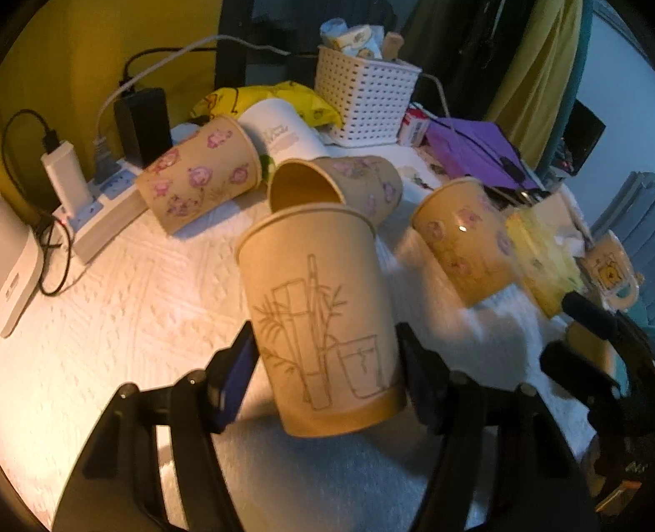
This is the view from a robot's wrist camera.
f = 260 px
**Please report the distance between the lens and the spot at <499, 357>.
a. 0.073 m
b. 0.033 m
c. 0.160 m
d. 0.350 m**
c

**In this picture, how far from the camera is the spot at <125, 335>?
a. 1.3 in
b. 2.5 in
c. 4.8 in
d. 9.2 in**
c

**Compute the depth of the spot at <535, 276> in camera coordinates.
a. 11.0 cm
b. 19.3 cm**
b

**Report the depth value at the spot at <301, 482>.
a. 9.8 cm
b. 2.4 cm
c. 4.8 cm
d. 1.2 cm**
a

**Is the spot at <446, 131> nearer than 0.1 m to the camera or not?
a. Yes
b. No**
b

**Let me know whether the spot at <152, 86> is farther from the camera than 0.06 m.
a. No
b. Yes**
b

